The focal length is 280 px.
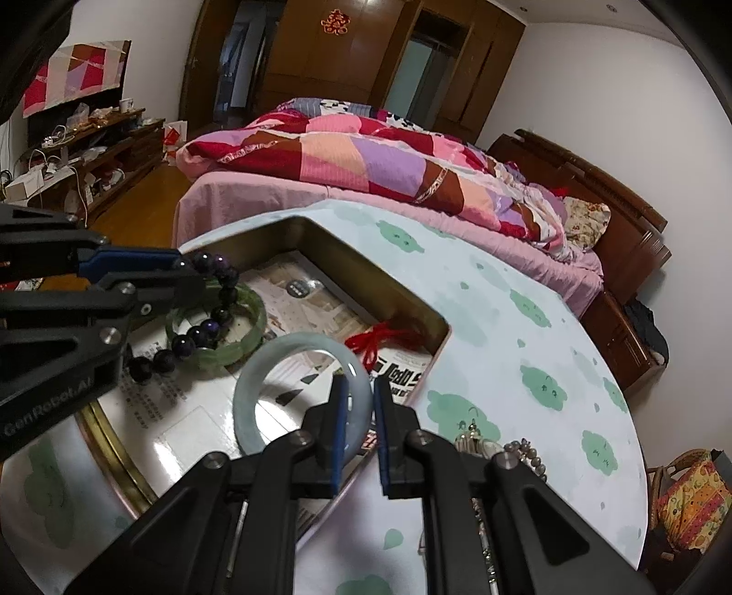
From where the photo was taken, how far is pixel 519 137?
2.151 metres

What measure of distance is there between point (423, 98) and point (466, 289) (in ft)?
12.069

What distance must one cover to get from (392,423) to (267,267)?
0.575 ft

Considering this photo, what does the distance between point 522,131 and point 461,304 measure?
9.298ft

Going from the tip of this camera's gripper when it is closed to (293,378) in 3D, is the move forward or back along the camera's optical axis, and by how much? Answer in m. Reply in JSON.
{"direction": "forward", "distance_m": 0.036}

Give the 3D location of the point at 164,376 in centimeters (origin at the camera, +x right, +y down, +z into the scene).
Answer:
(-11.1, 3.7, 13.1)

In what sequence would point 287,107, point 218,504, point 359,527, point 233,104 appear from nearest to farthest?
point 218,504
point 359,527
point 287,107
point 233,104

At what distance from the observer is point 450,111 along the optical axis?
98.99 inches

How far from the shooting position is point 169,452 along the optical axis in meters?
0.106

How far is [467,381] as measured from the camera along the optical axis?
210 millimetres

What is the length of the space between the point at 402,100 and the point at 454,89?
3.067 ft

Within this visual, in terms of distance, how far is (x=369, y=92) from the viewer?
2.383 metres

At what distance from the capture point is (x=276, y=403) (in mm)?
150

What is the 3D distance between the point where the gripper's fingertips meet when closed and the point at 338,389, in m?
0.024

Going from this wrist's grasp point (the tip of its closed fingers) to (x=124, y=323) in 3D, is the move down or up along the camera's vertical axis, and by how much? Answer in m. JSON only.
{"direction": "up", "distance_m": 0.033}

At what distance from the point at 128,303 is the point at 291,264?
16.2cm

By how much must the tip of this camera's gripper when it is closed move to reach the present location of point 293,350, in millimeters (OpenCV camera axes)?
(-34, -17, 12)

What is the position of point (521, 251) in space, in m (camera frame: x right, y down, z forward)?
(0.648, -0.239, 0.956)

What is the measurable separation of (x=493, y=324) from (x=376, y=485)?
20.5 centimetres

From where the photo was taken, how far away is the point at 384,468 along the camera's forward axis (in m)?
0.072

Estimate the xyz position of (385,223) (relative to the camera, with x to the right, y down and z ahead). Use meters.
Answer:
(0.035, -0.112, 0.340)

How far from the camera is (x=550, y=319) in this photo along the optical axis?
0.310 meters

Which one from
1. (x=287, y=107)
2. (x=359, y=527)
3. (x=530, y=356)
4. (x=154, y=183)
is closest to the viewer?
(x=359, y=527)

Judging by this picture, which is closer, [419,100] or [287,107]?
[287,107]

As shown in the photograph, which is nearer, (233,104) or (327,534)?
(327,534)

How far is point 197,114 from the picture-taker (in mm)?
2381

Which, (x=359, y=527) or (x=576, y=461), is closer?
(x=359, y=527)
